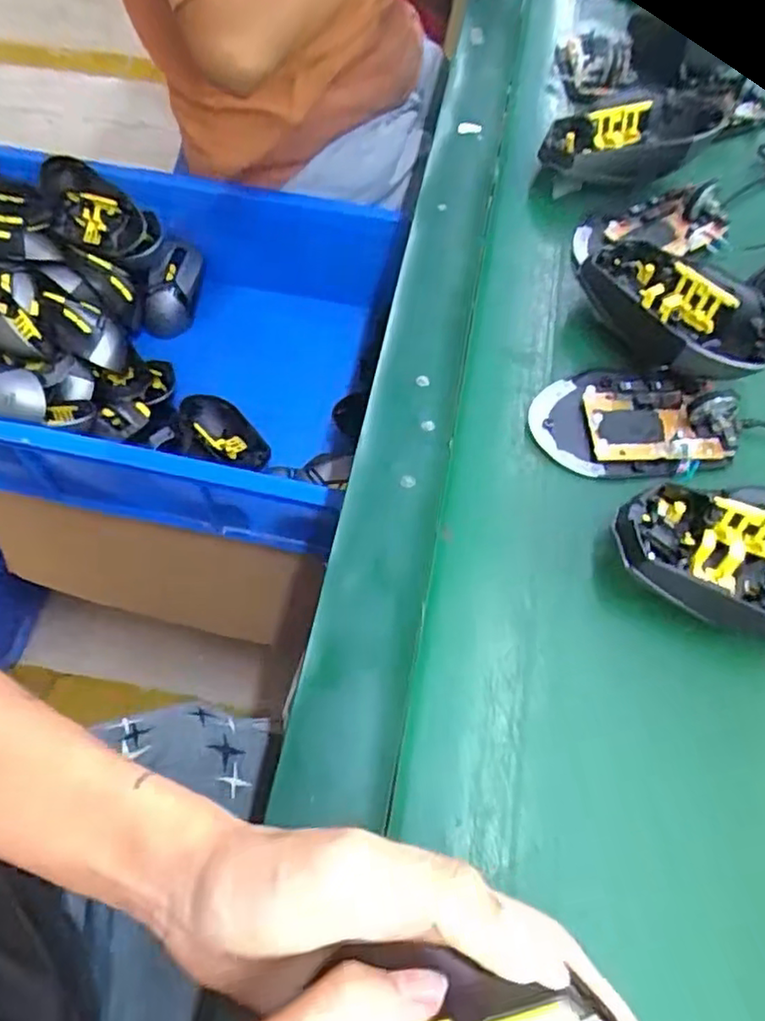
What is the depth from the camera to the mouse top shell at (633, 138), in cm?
44.9
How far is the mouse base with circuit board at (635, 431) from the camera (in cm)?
35.0
